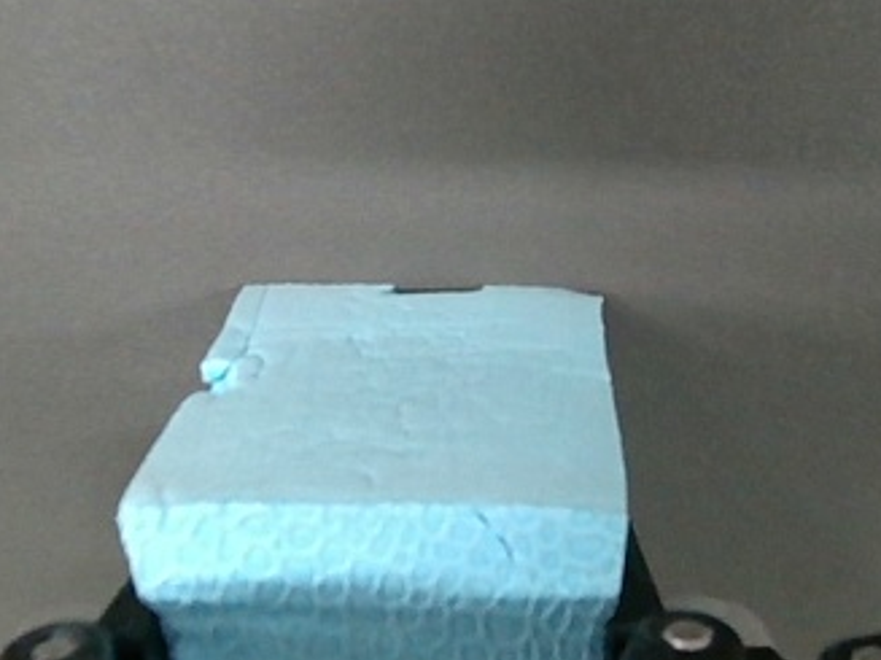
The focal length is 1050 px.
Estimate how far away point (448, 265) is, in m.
0.16
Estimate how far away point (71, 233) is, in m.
0.17
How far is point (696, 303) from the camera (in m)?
0.16
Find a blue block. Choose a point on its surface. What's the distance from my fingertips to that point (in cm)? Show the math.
Where the fingertips would meet: at (406, 592), depth ≈ 16.4 cm
Blue block: at (370, 523), depth ≈ 11.6 cm
Forward = object depth - fingertip depth = 11.6 - 16.4 = -4.8 cm
Right of the fingertips ≈ -0.1 cm
Down from the fingertips ≈ -2.6 cm
Total distance = sqrt(forward^2 + right^2 + down^2) = sqrt((-4.8)^2 + (-0.1)^2 + (-2.6)^2) = 5.5 cm
